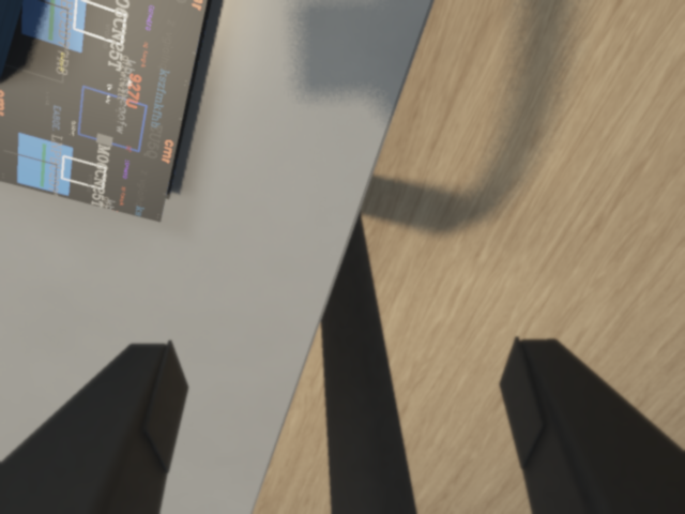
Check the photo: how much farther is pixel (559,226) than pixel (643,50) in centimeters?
22.6cm

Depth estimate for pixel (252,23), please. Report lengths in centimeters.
20.5cm

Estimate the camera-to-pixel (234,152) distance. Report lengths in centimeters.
23.6cm

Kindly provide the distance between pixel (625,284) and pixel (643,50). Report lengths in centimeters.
59.1cm

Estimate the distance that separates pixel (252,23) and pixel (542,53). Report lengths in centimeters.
91.7cm

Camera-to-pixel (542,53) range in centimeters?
97.8cm

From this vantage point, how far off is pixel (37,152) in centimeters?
20.9cm

